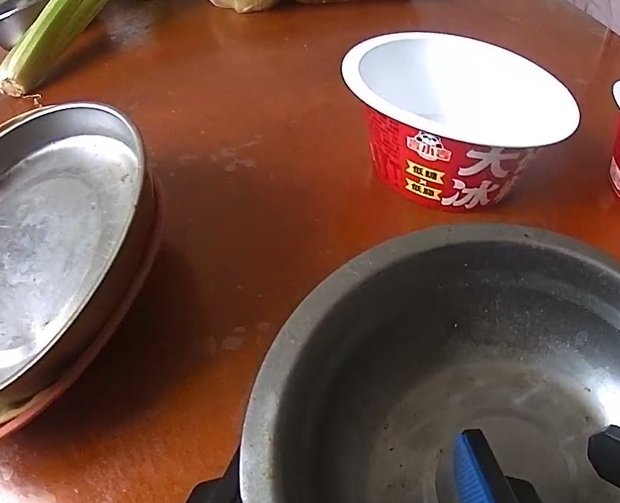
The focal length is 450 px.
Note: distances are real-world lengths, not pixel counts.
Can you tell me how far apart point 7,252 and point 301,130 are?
165 mm

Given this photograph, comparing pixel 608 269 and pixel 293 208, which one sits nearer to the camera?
pixel 608 269

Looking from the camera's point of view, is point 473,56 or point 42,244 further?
point 473,56

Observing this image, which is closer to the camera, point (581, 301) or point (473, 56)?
point (581, 301)

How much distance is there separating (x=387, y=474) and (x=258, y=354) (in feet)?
0.204

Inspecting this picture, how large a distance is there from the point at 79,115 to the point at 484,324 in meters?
0.191

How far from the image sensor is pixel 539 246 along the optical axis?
0.129 metres

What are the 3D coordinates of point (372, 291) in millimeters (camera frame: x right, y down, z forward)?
(17, 11, 124)

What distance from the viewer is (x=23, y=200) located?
7.11 inches

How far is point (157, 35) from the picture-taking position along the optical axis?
14.86 inches

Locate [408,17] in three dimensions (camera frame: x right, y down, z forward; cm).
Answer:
(8.4, -22.7, 38.1)

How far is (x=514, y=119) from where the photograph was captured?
0.211 meters

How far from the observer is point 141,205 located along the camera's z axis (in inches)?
5.62

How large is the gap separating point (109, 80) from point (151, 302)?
0.779 ft

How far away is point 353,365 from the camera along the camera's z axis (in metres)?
0.125

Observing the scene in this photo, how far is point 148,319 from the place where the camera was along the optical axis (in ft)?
0.557

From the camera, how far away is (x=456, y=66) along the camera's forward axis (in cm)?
22.1

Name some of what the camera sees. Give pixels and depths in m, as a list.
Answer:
- brown table [263, 165]: 0.229 m
